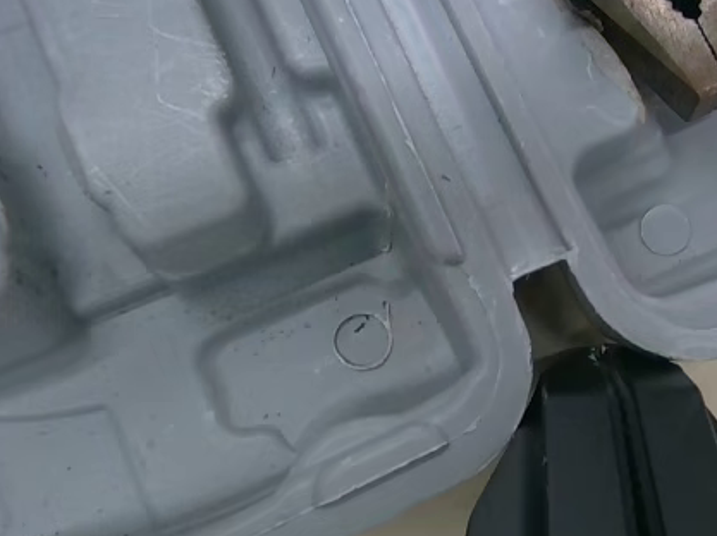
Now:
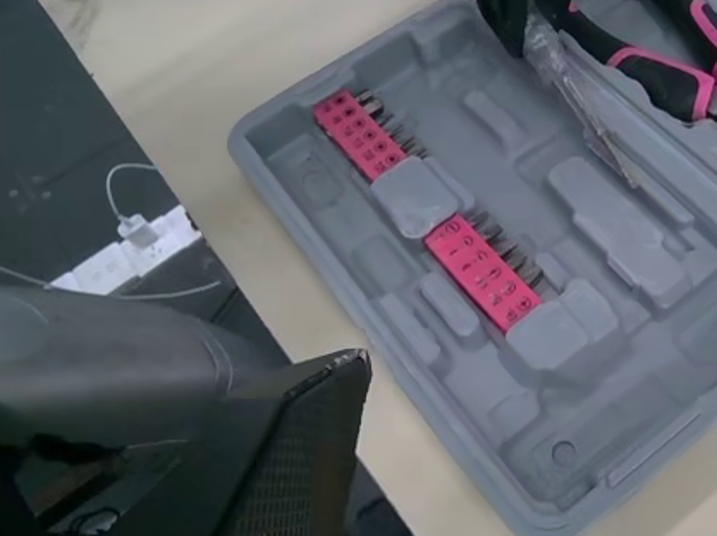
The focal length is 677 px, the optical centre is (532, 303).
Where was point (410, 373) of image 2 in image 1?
out of view
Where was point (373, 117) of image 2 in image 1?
out of view
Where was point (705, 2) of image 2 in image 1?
out of view
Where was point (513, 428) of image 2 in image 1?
out of view
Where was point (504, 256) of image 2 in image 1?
out of view
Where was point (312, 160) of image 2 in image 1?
out of view
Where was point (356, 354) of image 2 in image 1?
on the gripper
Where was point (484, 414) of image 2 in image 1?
out of view
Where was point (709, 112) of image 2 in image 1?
out of view
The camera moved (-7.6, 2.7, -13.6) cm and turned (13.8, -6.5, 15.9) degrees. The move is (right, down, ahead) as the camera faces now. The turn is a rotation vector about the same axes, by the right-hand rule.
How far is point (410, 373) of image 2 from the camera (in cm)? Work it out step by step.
Same point in image 1: out of view, so can't triangulate
Estimated depth: about 21.4 cm
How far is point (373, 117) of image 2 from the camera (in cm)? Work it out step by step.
Same point in image 1: out of view, so can't triangulate
Estimated depth: about 26.5 cm
